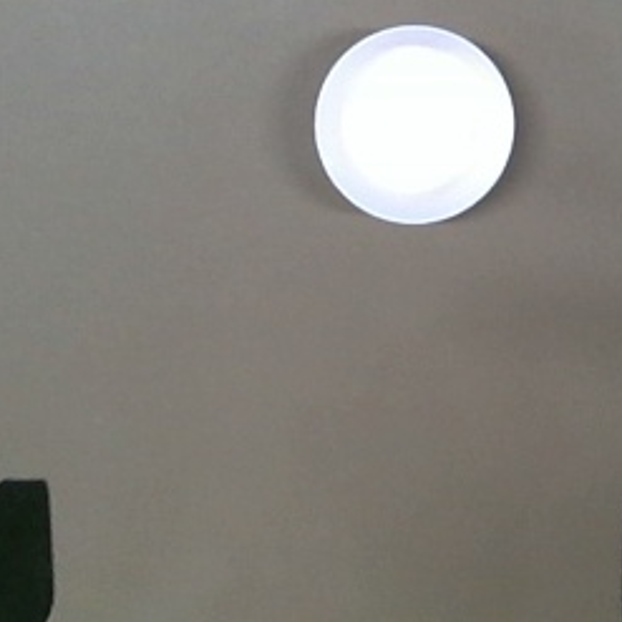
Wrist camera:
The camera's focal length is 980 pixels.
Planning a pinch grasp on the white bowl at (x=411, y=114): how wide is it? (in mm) 123 millimeters
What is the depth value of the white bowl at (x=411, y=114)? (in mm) 629 millimeters
